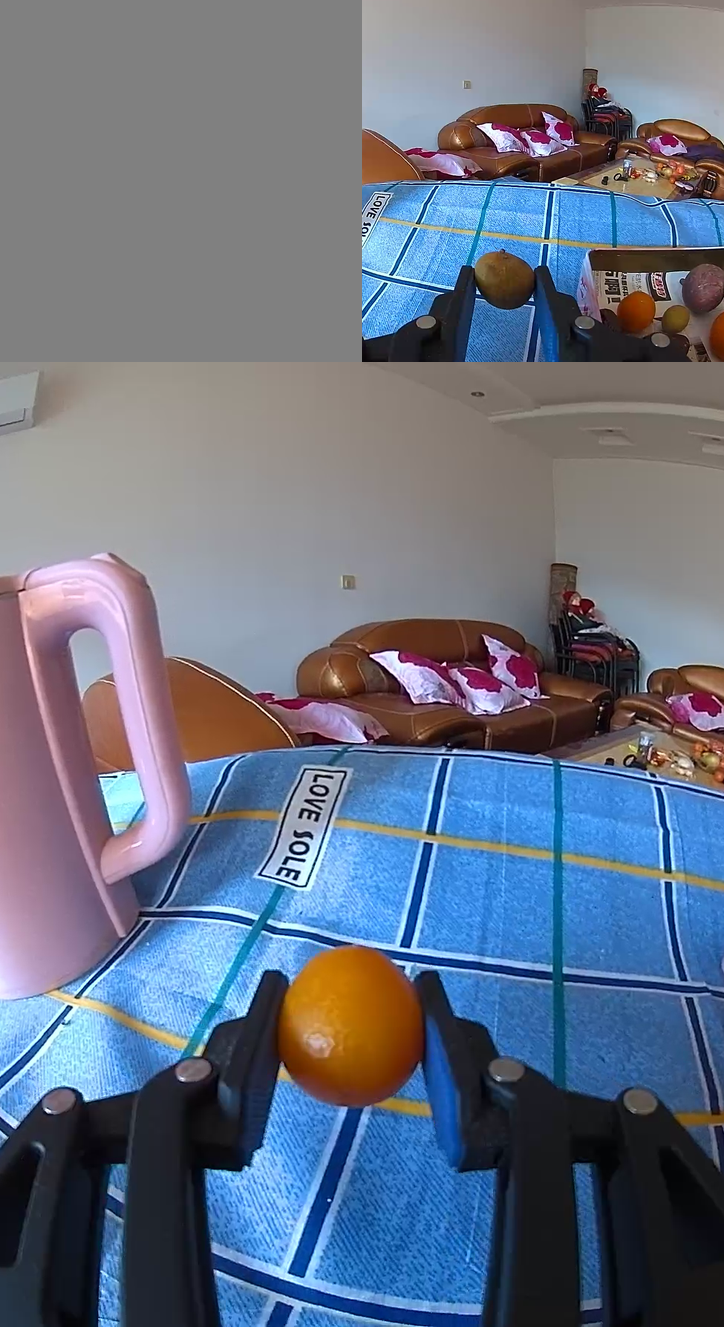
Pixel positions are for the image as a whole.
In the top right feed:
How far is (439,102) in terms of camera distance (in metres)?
2.358

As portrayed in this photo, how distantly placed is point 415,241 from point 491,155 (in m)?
1.839

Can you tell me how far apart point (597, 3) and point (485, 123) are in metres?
3.357

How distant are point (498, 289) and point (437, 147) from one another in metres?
2.596

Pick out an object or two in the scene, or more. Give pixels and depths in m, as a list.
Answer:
- brown fruit (504, 284): 0.102 m

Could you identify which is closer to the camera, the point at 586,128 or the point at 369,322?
the point at 369,322

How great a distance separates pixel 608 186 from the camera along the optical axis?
1553mm

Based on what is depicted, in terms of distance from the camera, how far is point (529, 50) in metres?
3.211

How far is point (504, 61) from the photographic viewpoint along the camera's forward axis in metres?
2.922

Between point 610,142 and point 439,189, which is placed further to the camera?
point 610,142

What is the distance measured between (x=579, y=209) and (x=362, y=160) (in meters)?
0.988

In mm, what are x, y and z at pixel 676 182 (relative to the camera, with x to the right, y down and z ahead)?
(974, -7, 1685)

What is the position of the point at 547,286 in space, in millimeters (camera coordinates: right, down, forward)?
(3, 42, 98)

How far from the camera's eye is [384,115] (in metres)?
1.924

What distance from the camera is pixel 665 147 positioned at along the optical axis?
3.085 m

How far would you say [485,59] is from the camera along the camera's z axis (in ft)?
8.849

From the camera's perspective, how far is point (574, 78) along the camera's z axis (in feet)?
13.555

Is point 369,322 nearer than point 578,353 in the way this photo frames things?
No
